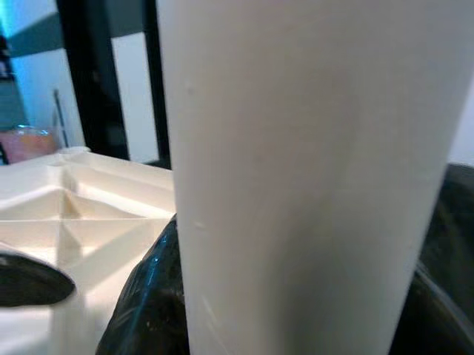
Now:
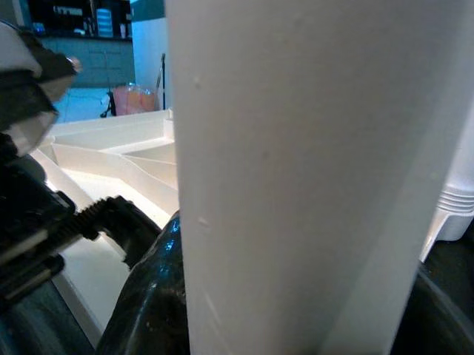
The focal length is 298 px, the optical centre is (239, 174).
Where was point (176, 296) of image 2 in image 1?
on the gripper
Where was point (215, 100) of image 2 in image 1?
moved
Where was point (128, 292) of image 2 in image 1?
on the gripper
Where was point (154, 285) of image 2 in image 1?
on the gripper
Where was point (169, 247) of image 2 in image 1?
on the gripper
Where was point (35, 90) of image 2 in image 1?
out of view
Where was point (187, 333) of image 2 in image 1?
on the gripper
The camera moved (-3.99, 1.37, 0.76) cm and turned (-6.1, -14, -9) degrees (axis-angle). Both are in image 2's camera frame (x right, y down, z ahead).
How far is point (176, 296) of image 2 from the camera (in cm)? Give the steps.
Same point in image 1: it moves with the camera, so can't triangulate
Depth by eye ≈ 6.1 cm
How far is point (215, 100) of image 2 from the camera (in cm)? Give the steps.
Same point in image 1: it moved, so can't triangulate
Depth by eye ≈ 4.4 cm
